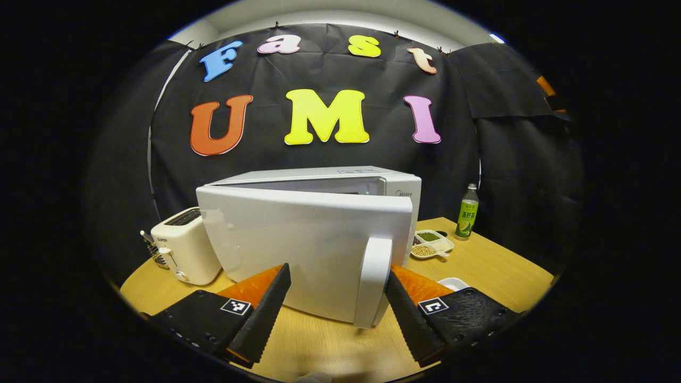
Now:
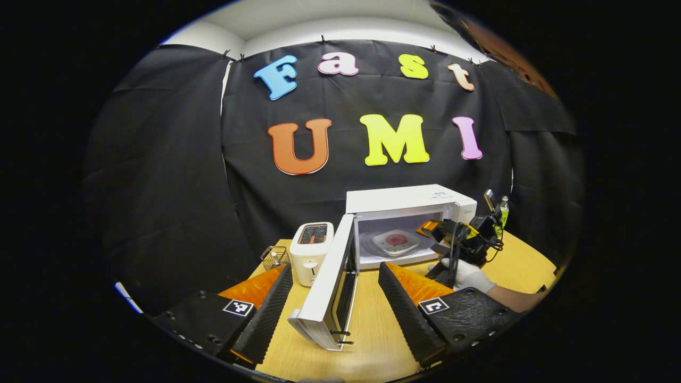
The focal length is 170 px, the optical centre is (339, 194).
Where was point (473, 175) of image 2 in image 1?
[429, 164]
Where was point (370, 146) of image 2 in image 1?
[292, 122]
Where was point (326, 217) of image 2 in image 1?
hidden
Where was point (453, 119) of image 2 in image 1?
[405, 98]
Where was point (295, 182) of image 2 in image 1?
[208, 164]
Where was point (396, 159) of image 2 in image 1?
[324, 138]
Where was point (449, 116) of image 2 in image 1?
[400, 95]
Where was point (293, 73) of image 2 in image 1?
[233, 56]
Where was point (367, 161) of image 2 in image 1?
[287, 140]
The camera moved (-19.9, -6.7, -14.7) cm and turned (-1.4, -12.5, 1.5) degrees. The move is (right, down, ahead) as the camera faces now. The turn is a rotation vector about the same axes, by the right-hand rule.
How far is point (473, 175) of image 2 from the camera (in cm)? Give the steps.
In image 1: (429, 164)
Lens distortion: too large to triangulate
Depth by eye ~ 72.2 cm
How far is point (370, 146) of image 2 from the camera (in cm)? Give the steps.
In image 1: (292, 122)
Lens distortion: too large to triangulate
Depth by eye ~ 73.4 cm
